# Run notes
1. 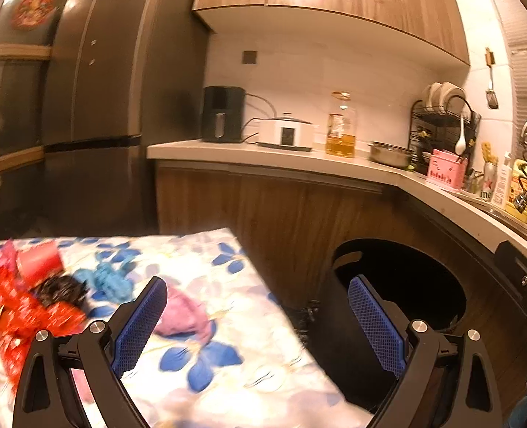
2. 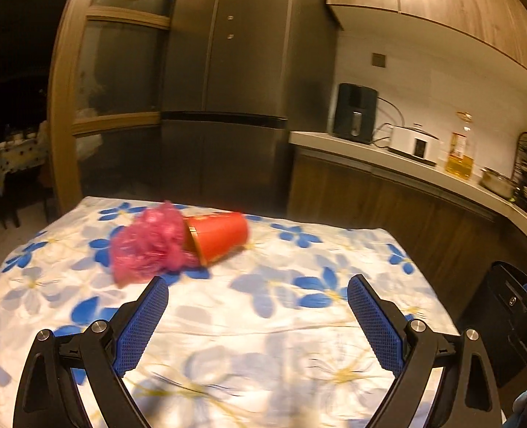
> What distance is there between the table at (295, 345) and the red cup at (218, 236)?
roughly 16.7cm
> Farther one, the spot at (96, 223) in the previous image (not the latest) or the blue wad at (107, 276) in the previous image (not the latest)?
the spot at (96, 223) in the previous image (not the latest)
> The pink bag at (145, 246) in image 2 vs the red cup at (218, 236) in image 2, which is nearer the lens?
the pink bag
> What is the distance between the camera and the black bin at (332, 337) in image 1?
roughly 24.7cm
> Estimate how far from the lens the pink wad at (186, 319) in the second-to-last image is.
roughly 23.0cm
